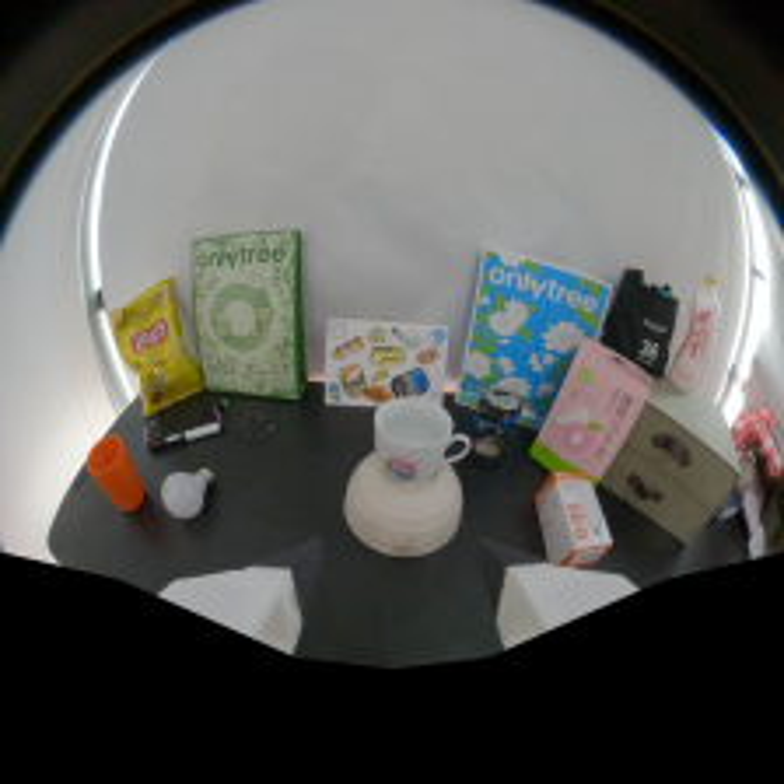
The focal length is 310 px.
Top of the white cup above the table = 14 cm
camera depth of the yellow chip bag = 42 cm
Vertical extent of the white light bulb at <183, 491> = 6 cm
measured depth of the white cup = 33 cm
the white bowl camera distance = 30 cm
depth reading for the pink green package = 36 cm
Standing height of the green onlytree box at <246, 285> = 28 cm
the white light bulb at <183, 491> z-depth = 28 cm
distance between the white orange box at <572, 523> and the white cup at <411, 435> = 21 cm
